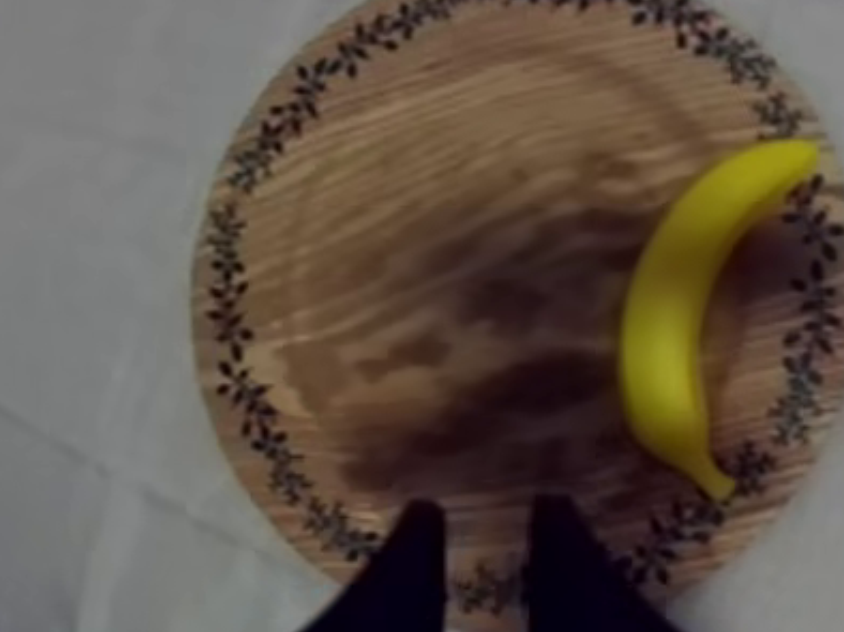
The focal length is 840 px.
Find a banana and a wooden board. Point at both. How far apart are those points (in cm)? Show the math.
Banana: at (692, 309), depth ≈ 31.5 cm
Wooden board: at (397, 234), depth ≈ 37.3 cm
Gap in the image plane ≈ 12.7 cm
Depth gap = 37.3 - 31.5 = 5.8 cm
Total distance = √(gap in the image plane² + depth gap²) = √(12.7² + 5.8²) = 14.0 cm
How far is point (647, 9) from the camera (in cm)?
35.1
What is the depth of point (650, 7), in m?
0.351
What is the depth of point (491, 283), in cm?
36.2
